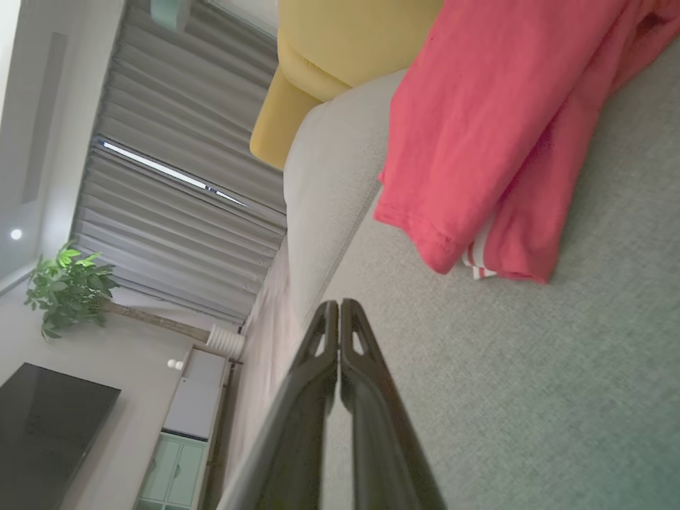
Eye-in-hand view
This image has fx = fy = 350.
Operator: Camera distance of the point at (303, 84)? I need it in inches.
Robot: 79.9 in.
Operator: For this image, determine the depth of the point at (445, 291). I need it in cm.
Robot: 21.2 cm.
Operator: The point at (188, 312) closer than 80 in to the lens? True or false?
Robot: False.
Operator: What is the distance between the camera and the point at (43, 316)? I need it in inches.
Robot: 113.4 in.
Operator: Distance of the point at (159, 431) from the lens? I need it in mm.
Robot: 2164 mm.
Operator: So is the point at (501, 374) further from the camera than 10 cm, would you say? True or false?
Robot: True.
